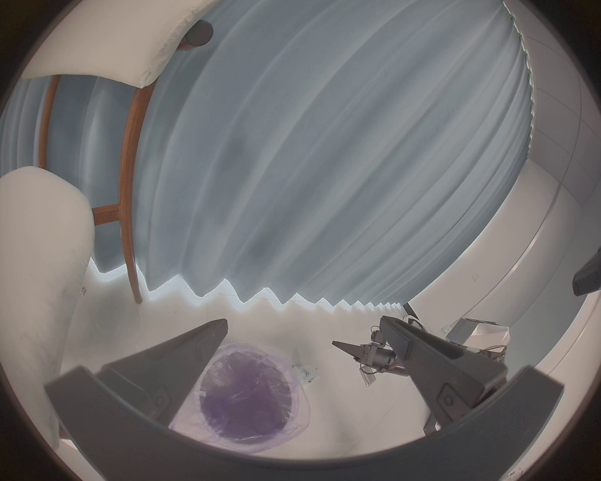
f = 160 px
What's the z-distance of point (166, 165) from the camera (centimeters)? It's 26 cm away.
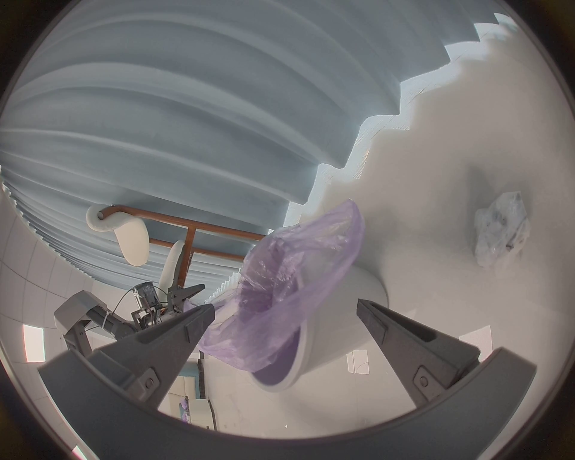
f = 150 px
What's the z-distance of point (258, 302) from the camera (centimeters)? It's 30 cm away.
